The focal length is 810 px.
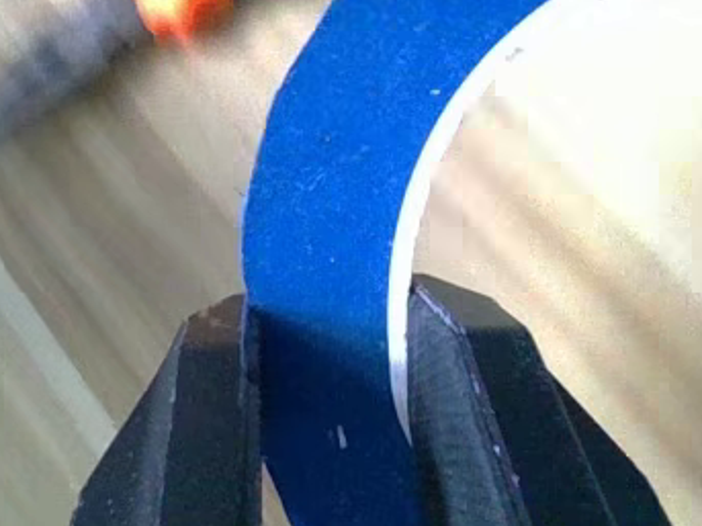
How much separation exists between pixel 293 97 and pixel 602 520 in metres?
0.059

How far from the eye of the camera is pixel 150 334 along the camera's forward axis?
20.8 cm

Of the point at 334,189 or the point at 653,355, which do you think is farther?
the point at 653,355

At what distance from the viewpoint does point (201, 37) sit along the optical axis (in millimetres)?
223

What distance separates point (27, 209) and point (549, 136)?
141 millimetres

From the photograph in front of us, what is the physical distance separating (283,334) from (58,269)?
137 mm

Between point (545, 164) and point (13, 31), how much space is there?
6.12 inches

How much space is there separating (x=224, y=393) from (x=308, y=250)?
2.7 centimetres

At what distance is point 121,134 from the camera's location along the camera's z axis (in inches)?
8.66

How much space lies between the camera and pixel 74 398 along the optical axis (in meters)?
0.206

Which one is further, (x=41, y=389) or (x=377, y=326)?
(x=41, y=389)

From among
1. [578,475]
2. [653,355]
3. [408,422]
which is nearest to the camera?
[578,475]

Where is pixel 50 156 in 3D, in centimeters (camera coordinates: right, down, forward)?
(-8.5, -3.0, 22.0)

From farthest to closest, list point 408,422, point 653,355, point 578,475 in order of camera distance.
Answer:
1. point 653,355
2. point 408,422
3. point 578,475

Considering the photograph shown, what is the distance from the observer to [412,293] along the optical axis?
98 millimetres

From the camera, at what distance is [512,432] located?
0.070 metres

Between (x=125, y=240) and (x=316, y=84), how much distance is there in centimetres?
12.9

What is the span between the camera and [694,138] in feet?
0.680

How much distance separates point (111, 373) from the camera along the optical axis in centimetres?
20.7

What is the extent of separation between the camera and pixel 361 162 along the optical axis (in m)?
0.098

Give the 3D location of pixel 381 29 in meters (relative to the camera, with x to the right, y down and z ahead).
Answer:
(0.003, -0.028, 0.099)

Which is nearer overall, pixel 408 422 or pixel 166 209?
pixel 408 422

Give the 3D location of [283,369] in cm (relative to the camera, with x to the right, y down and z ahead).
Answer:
(-0.8, 1.3, 9.6)
